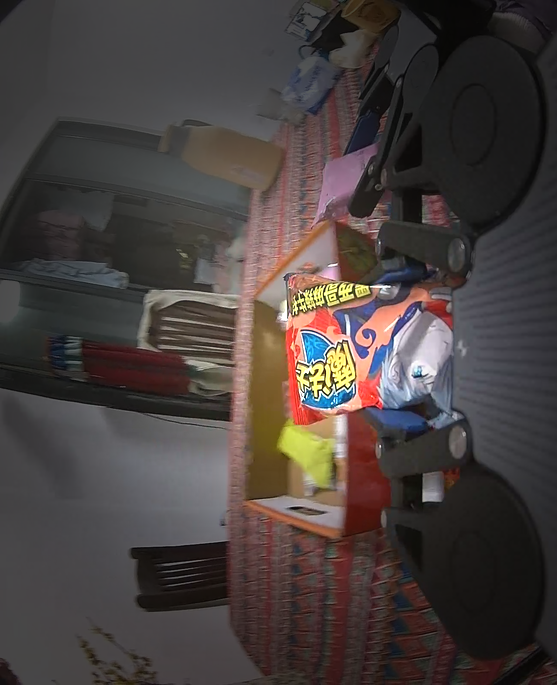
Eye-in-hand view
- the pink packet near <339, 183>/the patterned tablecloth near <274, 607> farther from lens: The patterned tablecloth.
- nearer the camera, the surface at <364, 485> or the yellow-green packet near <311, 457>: The surface at <364, 485>.
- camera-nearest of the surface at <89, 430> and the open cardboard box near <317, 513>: The open cardboard box near <317, 513>.
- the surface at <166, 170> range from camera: 91.1 inches.
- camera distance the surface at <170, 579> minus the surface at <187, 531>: -22.4 inches.
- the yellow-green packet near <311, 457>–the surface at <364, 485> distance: 4.1 inches.
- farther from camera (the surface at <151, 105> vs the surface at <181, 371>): The surface at <151, 105>.
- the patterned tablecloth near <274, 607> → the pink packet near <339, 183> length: 24.5 inches.
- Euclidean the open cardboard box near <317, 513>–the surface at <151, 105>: 128.2 inches.
